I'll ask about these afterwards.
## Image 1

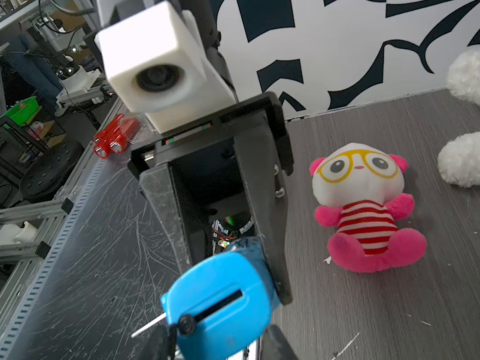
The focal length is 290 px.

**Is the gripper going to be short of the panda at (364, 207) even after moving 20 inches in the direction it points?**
No

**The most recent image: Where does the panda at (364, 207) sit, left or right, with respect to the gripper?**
Right

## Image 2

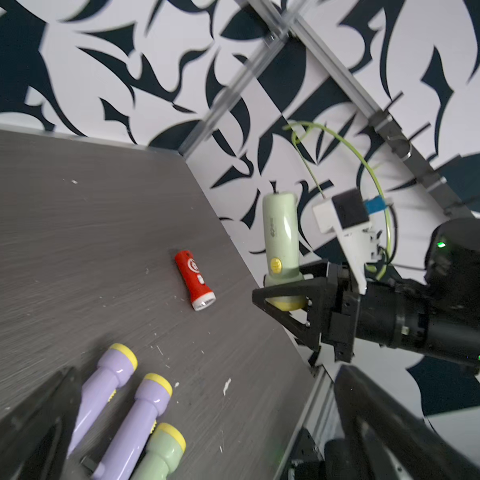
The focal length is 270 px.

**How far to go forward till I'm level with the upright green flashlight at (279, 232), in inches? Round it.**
Roughly 8 inches

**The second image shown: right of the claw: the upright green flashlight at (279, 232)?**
Yes

